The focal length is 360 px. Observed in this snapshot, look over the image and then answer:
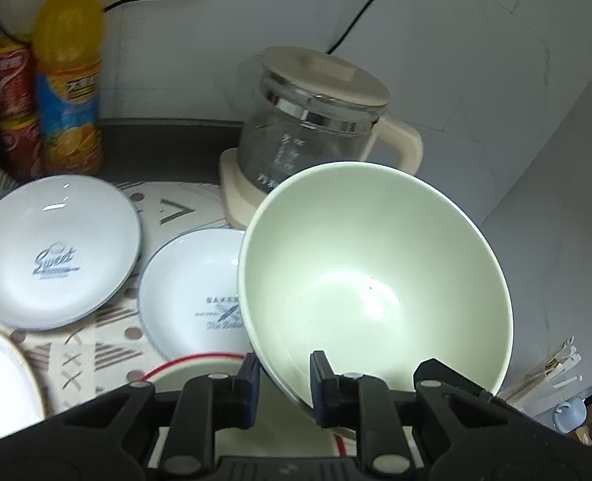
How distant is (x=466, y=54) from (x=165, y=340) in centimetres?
64.7

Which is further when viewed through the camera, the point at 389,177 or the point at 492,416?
the point at 389,177

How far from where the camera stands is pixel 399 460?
2.25 inches

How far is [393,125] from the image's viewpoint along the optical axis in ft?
1.257

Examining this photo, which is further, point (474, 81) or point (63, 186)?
point (474, 81)

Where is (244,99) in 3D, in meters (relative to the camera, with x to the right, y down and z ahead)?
(-0.076, -0.215, 0.510)

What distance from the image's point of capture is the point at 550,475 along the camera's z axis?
0.043 metres

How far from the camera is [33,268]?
1.031 ft

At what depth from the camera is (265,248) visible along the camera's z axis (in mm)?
183

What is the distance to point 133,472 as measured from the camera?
0.163 feet

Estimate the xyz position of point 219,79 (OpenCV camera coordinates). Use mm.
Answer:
(-108, -233, 472)

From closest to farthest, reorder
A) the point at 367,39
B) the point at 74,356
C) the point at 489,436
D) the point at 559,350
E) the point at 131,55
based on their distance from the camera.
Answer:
the point at 489,436 < the point at 74,356 < the point at 131,55 < the point at 367,39 < the point at 559,350

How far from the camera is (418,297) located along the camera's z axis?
0.217 m

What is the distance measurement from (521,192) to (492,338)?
2.986ft

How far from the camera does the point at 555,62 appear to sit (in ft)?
1.860

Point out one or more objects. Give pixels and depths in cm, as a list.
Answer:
- red-rimmed bowl (195, 363): 20.7 cm

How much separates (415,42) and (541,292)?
736 millimetres

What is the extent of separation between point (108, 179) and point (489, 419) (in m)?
0.485
